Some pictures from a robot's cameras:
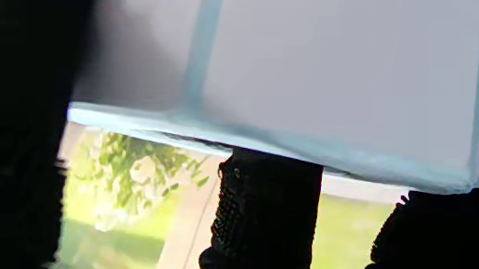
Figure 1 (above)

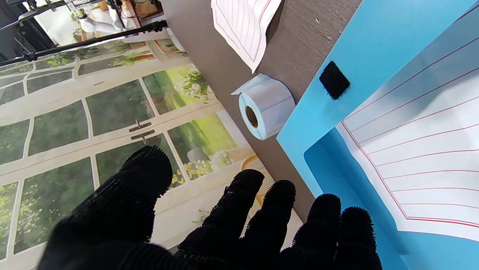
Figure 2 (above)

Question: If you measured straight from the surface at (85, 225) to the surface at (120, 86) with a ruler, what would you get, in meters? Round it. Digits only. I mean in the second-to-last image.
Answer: 0.56

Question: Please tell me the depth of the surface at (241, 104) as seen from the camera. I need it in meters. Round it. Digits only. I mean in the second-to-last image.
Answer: 0.07

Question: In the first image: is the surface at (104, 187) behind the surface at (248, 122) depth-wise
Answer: Yes.

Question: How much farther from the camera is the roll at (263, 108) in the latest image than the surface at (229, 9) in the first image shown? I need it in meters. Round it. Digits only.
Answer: 0.25

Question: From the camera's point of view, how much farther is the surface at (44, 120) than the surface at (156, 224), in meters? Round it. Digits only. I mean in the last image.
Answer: 0.18

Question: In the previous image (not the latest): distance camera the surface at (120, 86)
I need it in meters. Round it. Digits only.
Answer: 0.07

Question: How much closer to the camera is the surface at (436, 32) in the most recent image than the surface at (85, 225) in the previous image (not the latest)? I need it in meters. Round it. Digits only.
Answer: 0.51

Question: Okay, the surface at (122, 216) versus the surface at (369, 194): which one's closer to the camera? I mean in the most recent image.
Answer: surface at (122, 216)

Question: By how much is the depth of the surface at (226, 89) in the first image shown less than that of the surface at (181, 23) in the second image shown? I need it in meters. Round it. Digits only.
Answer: 0.65

